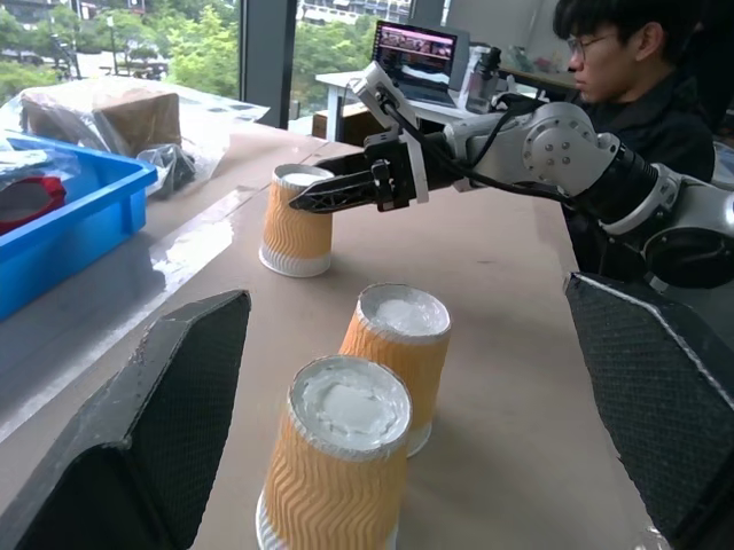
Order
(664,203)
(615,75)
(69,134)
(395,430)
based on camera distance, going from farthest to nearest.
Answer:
(615,75) > (69,134) > (664,203) > (395,430)

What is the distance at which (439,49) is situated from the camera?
5.103ft

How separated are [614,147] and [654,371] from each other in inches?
12.54

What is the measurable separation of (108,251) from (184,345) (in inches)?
15.43

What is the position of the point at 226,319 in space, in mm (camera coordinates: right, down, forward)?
(-27, 8, 88)

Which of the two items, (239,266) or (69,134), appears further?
(69,134)

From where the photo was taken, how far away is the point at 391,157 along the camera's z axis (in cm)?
35.1

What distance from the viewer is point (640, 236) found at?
1.179ft

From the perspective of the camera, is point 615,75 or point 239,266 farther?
point 615,75

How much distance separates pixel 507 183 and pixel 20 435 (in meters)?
0.356

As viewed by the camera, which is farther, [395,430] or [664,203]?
[664,203]

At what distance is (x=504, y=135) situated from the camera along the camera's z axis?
1.120ft

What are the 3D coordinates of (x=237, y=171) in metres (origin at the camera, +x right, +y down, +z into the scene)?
(-0.173, -0.142, 0.610)

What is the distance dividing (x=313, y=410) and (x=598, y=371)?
118mm

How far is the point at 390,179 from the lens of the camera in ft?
1.162

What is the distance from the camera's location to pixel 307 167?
40.3cm

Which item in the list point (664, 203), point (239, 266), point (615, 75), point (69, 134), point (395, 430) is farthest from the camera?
point (615, 75)

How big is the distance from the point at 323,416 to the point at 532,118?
0.900ft

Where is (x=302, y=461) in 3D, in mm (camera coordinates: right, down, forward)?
(-25, 72, 177)

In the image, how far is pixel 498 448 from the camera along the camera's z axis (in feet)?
0.933

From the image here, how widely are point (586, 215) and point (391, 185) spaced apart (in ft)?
0.539

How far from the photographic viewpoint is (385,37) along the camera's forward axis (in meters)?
1.532

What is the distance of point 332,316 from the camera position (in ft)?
1.216
